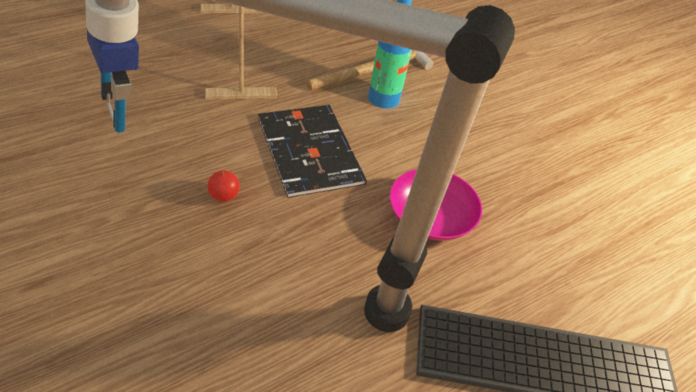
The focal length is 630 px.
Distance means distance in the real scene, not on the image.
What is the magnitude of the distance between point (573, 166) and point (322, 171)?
0.57 m

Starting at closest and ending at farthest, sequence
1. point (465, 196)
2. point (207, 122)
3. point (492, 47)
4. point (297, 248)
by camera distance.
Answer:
point (492, 47)
point (297, 248)
point (465, 196)
point (207, 122)

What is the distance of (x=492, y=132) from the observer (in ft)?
4.77

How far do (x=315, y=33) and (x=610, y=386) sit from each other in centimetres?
108.7

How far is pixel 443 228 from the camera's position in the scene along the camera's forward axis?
1.23 m

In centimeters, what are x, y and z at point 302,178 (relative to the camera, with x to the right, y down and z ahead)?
(-9.1, -3.5, 126.3)

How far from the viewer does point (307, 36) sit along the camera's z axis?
1.63 metres

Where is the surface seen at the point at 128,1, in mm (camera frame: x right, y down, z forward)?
(-305, -270, 874)

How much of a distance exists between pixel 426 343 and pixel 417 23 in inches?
21.98

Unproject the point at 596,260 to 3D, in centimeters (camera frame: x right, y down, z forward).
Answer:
(48.4, 12.5, 122.7)

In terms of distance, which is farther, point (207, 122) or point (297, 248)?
point (207, 122)

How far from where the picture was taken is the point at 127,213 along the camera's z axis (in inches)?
45.80

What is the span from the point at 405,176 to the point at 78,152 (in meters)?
0.65

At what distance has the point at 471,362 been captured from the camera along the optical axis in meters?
1.02

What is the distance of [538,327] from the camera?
108.7 cm

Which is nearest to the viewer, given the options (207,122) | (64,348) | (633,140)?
(64,348)

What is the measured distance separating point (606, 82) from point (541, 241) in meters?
0.64

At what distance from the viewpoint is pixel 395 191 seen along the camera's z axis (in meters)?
1.24

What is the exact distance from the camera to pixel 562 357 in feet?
3.44

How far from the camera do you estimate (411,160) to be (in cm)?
135.6

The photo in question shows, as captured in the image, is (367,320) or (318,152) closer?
(367,320)

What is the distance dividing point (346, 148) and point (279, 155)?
14.4cm

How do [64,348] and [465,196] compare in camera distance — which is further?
[465,196]
